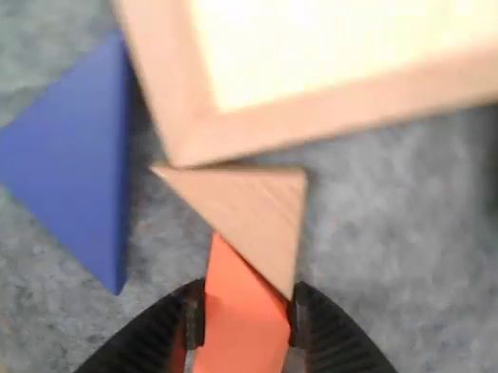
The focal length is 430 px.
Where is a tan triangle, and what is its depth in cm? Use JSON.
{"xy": [248, 210], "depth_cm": 10.4}
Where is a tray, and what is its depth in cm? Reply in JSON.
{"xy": [367, 95], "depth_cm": 8.8}
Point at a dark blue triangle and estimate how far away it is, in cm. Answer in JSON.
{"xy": [73, 190], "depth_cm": 10.3}
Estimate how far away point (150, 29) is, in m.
0.087
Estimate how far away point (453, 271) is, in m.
0.118
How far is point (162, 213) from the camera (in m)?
0.113
